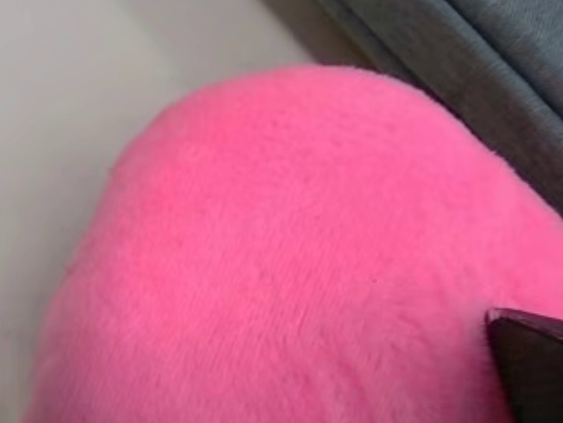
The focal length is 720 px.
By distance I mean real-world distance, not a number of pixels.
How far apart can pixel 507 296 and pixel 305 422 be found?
0.112 feet

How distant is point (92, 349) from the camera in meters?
0.090

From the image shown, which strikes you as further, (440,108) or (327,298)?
(440,108)

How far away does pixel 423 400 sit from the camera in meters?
0.092

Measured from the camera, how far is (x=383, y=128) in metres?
0.115

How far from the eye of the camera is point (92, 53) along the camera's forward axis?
0.178m

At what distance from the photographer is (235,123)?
112mm

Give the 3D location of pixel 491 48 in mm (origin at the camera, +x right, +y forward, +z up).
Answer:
(40, 148, 31)

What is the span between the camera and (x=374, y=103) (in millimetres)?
119

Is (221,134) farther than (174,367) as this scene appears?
Yes

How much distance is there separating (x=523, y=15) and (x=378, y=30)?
3.2 centimetres

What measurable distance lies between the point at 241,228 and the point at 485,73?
7.2 cm

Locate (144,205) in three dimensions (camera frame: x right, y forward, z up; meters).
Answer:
(-0.020, 0.102, 0.001)

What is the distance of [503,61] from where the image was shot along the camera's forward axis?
147 mm

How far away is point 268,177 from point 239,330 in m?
0.025

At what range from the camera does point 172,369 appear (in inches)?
3.48

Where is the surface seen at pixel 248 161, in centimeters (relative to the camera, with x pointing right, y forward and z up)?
(-0.5, 10.8, 0.7)

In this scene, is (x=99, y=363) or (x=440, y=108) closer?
(x=99, y=363)

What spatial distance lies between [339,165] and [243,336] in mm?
32

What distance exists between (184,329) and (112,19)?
4.68 inches

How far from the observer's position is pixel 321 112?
0.377 feet
